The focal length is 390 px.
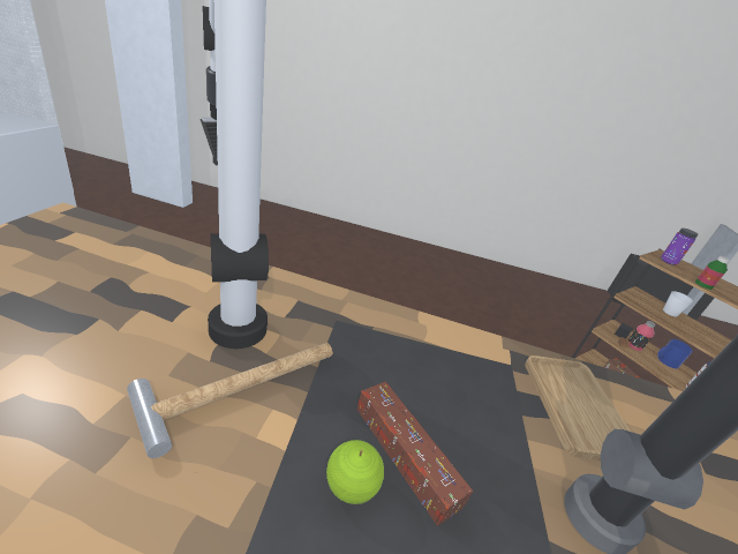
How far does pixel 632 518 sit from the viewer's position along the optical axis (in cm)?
46.3

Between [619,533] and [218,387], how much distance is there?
536mm

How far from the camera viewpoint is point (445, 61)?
2.42 meters

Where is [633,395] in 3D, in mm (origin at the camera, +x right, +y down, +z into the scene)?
(496, 222, 731)

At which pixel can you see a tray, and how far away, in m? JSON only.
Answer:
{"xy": [574, 404], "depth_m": 0.677}

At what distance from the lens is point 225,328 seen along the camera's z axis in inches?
24.69

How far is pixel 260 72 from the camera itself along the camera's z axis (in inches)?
18.33

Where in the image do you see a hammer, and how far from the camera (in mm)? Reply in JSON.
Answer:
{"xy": [181, 404], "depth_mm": 512}

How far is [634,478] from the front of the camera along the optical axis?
420mm

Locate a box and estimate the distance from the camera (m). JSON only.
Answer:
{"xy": [414, 453], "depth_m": 0.494}

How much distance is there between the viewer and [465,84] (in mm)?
2458

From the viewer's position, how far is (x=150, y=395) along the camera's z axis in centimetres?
51.3

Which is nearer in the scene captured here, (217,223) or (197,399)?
(197,399)

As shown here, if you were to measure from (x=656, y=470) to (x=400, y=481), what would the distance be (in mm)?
287

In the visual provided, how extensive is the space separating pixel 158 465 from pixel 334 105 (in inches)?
103.12

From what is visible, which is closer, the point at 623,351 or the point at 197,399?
the point at 197,399

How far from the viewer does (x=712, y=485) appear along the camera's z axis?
1.944 feet

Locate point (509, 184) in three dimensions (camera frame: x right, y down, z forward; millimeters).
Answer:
(972, -644, 2705)

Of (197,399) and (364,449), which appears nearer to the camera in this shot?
(364,449)

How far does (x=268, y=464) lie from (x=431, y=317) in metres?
0.44
